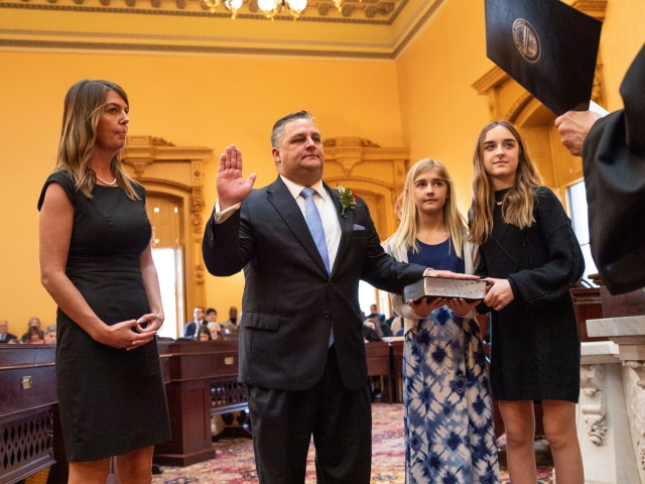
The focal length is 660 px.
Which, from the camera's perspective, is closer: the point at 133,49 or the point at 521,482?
the point at 521,482

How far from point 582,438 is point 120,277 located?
8.46ft

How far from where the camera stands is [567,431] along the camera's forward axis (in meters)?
2.39

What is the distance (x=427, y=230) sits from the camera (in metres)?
2.88

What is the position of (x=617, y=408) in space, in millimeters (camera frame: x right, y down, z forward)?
(1446, 818, 3256)

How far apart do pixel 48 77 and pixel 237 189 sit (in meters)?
11.8

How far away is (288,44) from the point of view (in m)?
13.5

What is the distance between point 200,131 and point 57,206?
36.4 ft

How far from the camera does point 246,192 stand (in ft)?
6.78

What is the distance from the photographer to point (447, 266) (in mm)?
2717

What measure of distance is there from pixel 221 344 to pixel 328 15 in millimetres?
9351

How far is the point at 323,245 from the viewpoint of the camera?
7.52ft

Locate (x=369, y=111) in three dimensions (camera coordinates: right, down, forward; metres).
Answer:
(0.97, -2.69, 13.70)

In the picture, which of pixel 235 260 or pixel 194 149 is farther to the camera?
pixel 194 149

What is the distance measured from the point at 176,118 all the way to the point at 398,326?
5800 mm

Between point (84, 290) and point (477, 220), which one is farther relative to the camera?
point (477, 220)

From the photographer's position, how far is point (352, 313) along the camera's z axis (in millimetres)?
2246

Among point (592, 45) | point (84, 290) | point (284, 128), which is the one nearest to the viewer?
point (592, 45)

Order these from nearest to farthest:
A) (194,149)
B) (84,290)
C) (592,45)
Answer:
(592,45) < (84,290) < (194,149)

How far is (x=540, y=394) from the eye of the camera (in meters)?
2.37

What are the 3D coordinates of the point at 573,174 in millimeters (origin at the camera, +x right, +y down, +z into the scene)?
(3486, -929, 9203)

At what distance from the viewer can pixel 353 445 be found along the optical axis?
2148 mm

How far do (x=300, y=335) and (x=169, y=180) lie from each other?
427 inches
